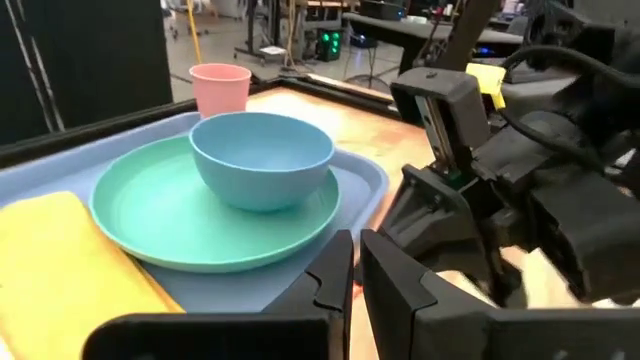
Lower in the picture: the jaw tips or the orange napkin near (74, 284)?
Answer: The orange napkin near (74, 284).
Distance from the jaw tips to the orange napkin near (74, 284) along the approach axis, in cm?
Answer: 10.0 cm.
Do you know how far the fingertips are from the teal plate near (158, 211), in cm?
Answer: 28.7 cm.
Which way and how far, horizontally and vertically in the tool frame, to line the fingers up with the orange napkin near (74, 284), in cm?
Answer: 19.4 cm to the left and 9.6 cm down.
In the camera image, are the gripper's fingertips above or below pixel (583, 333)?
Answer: Above.
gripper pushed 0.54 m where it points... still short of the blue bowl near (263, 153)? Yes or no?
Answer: No.
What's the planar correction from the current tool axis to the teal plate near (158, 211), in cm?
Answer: 18.0 cm to the left and 8.5 cm down.
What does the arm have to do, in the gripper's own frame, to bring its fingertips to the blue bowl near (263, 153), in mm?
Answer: 85 mm to the left, 47 mm down and 294 mm forward.
